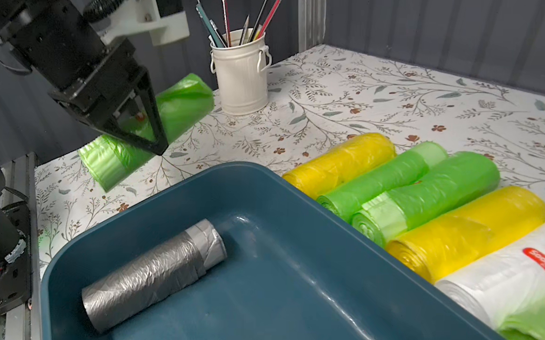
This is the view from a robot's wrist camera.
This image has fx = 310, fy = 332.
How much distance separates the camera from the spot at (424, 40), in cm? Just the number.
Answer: 69.5
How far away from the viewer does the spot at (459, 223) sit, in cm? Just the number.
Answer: 31.4
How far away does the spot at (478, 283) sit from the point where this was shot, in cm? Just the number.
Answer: 26.6
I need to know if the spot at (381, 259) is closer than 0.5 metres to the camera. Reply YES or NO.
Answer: YES
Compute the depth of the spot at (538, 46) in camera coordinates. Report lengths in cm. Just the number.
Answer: 56.9
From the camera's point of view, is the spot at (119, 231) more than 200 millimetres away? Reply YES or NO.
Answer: YES
